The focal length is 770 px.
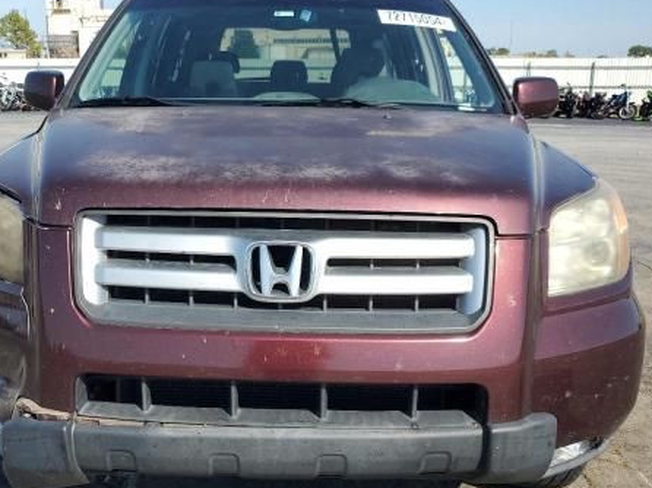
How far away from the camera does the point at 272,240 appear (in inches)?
77.8

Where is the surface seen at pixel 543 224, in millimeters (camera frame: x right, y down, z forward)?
(585, -53, 2124)

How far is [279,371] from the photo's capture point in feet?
6.41

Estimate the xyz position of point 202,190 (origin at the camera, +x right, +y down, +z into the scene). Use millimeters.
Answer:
(-321, -139, 1986)

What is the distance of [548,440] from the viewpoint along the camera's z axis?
6.81 feet

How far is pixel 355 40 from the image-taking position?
11.7 feet

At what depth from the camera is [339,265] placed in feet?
6.68

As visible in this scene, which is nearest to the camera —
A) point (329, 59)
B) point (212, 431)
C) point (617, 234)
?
point (212, 431)

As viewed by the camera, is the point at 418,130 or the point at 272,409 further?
the point at 418,130

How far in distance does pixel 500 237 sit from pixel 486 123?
855 millimetres

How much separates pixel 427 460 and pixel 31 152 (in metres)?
1.53

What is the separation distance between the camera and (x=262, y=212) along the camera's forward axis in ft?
6.49

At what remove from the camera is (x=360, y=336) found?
1979mm

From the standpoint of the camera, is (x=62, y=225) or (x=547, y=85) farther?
(x=547, y=85)

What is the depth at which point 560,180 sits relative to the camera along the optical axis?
2.35 metres

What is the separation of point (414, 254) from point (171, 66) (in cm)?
193

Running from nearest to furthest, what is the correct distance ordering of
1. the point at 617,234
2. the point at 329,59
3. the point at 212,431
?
the point at 212,431, the point at 617,234, the point at 329,59

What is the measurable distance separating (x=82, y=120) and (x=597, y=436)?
1.95 meters

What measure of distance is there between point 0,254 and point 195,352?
685 millimetres

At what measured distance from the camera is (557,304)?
2.13 m

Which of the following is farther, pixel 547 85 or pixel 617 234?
pixel 547 85

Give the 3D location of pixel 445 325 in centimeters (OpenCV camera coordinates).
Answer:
(31, 21, 203)

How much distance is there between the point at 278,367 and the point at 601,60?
3595 cm
